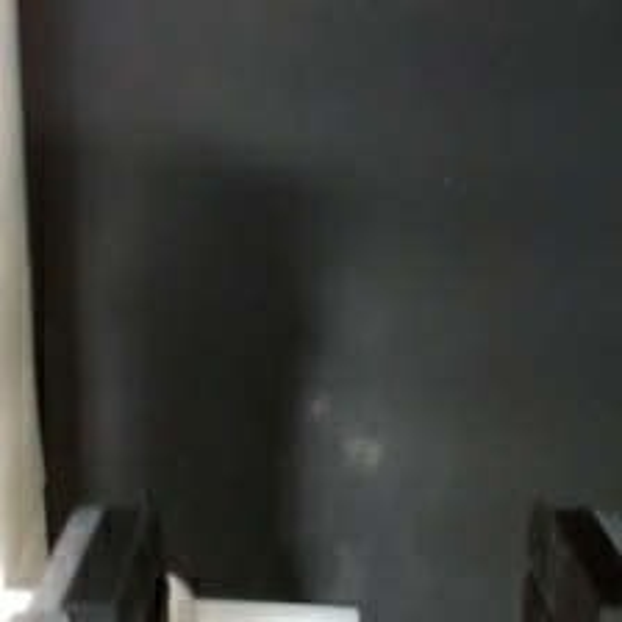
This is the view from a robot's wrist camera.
What's the depth to the table at (x=334, y=251)?
1. 15.9 centimetres
2. 30.2 centimetres
1. 15.9 centimetres

Work out how far the pale strip at (x=15, y=279) is from the spot at (x=390, y=301).
1. 50.4 centimetres
2. 12.2 centimetres
3. 24.8 centimetres
4. 6.0 centimetres
2. 12.2 centimetres

Camera-to-pale strip at (x=15, y=279) range?
1. 7.1 centimetres
2. 12.9 centimetres
3. 23.6 centimetres
4. 3.9 centimetres
2. 12.9 centimetres

Given 8.4 centimetres, is the spot at (x=93, y=118) nearer the camera than that?
1. Yes
2. No
2. No

What is the distance between the spot at (x=20, y=129) and the table at (x=334, y=251), measured point to point?
1. 6.3 centimetres
2. 10.4 centimetres
2. 10.4 centimetres

The spot at (x=20, y=129) — depth?
1. 9.0 centimetres
2. 13.9 centimetres
2. 13.9 centimetres

